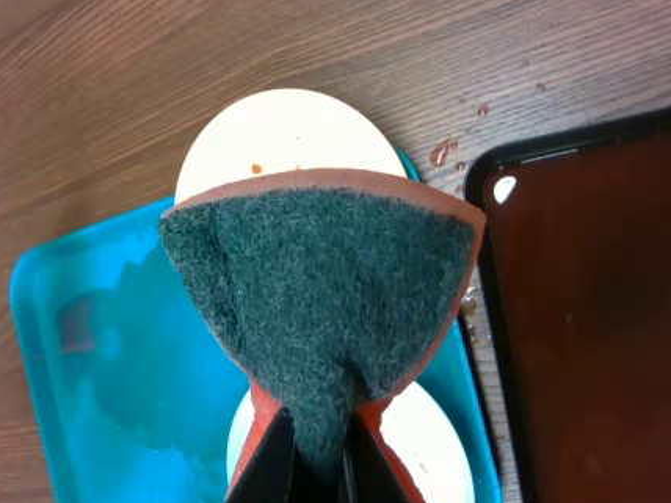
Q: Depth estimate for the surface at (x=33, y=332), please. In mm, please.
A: 491
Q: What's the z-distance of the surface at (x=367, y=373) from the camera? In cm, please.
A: 8.6
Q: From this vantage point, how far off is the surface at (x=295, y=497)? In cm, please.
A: 7.4
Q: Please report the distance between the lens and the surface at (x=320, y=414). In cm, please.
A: 8.3
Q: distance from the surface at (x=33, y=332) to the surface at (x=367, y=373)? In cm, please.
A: 51.0
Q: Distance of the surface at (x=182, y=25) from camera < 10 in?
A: no
